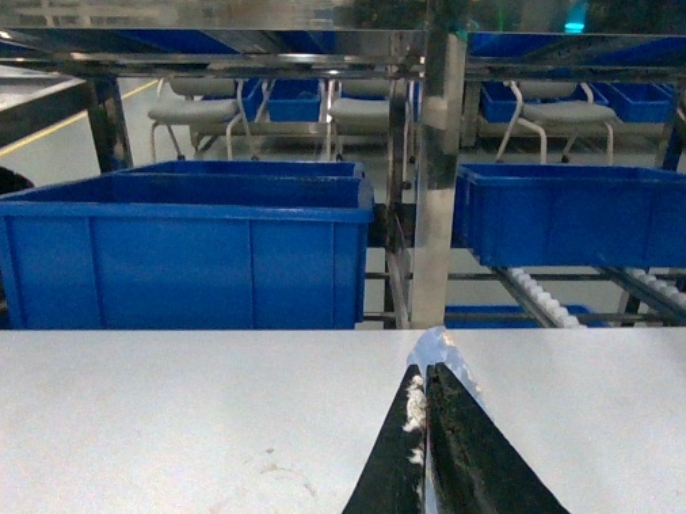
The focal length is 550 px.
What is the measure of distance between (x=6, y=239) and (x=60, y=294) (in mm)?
89

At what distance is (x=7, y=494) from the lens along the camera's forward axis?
0.427 metres

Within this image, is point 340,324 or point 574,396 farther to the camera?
point 340,324

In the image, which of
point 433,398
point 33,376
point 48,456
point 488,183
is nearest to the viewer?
point 433,398

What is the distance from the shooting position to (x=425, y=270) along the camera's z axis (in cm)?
59.3

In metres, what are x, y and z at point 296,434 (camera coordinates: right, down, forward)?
(-0.041, 0.154, 0.475)

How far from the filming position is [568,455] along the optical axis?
44.6cm

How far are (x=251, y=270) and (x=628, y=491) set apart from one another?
0.453 meters

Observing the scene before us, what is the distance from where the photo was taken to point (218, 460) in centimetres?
45.1

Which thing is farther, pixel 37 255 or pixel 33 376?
pixel 37 255

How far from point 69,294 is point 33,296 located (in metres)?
0.047

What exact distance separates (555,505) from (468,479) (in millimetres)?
12

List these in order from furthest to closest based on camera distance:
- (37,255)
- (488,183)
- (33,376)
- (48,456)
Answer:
(488,183)
(37,255)
(33,376)
(48,456)

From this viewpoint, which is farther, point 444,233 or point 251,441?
point 444,233

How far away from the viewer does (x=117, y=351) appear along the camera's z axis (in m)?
0.588

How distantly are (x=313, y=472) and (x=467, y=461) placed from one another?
0.390 metres

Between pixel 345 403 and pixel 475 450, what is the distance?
45.0 cm

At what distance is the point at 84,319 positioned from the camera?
693 millimetres

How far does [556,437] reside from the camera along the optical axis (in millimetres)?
466

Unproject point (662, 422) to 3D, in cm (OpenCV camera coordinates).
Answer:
(29.0, 15.1, 47.5)

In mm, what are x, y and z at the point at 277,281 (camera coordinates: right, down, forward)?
(-80, 29, 672)

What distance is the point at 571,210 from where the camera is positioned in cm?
99.4

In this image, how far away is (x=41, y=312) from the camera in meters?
0.696
